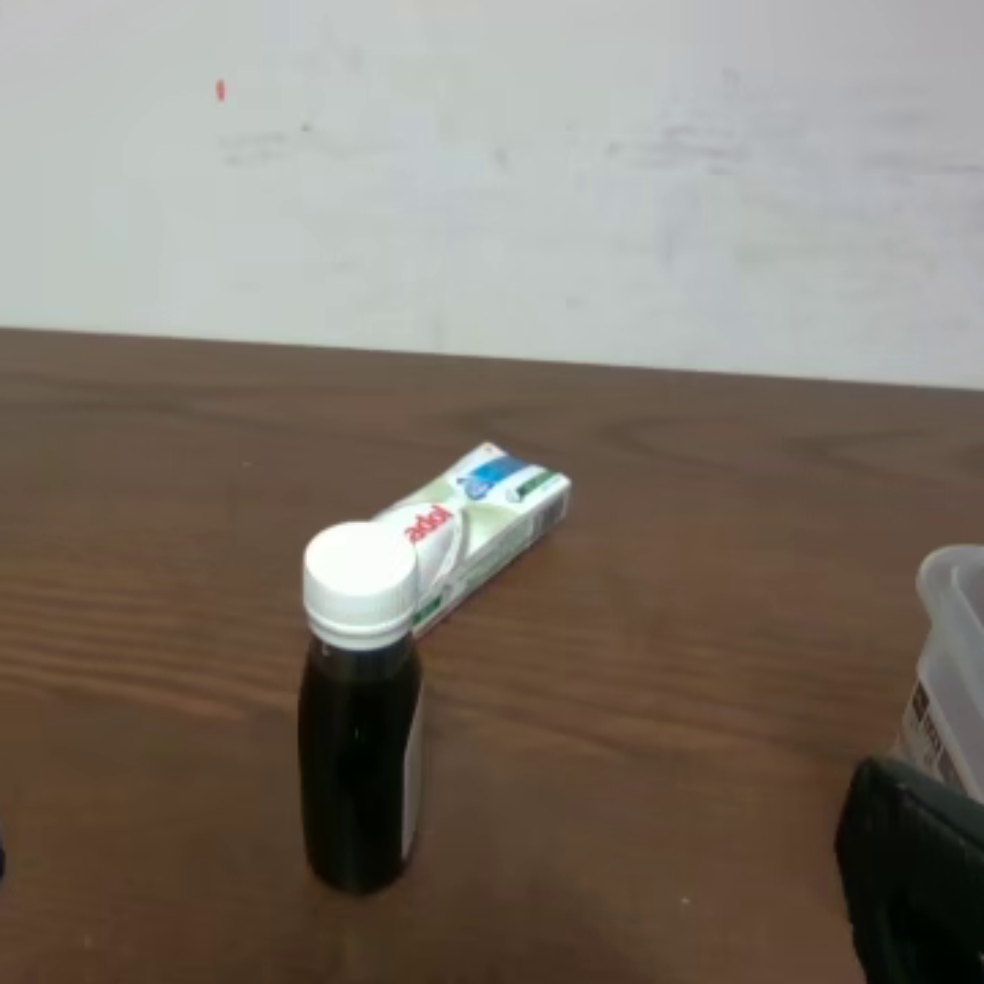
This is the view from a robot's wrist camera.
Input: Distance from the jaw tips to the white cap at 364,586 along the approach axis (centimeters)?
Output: around 12.2 centimeters
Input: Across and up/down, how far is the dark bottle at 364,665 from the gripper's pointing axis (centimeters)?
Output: 0.8 centimeters to the left, 7.1 centimeters down
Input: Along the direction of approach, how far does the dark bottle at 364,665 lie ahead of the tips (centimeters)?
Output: around 11.9 centimeters
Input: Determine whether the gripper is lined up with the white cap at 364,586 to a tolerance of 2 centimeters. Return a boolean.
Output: false
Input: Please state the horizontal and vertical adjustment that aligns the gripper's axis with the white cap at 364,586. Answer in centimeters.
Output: 0.7 centimeters to the left, 4.9 centimeters down
